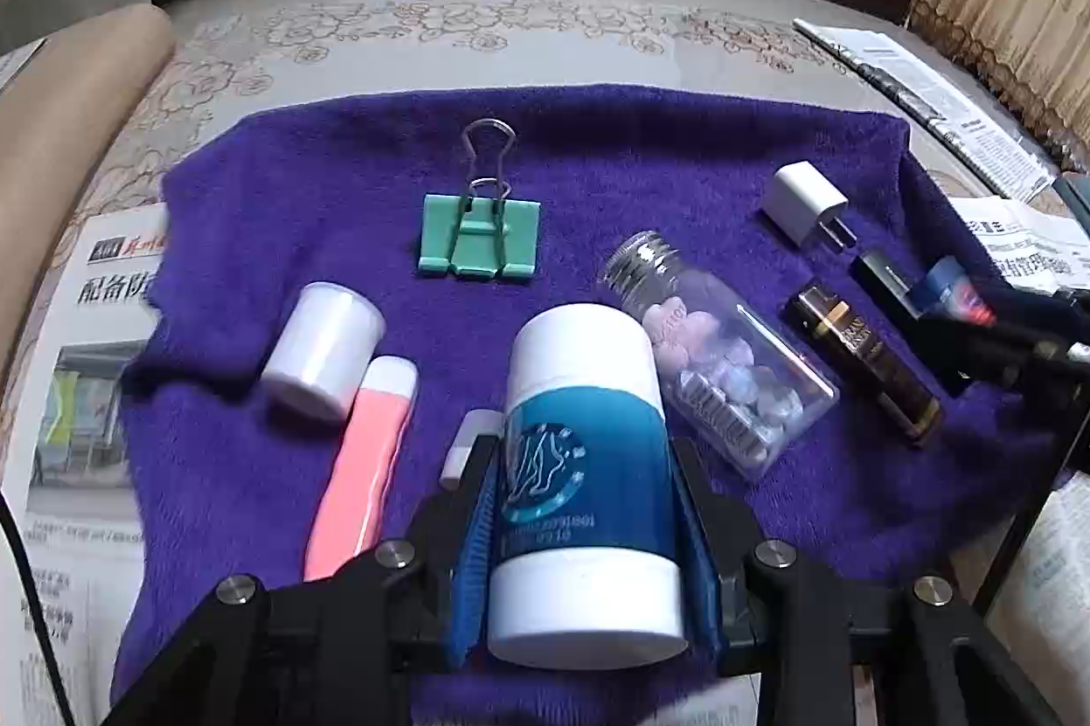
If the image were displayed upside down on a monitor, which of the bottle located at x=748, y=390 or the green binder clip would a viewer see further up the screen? The bottle
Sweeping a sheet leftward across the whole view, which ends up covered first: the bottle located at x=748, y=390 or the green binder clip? The bottle
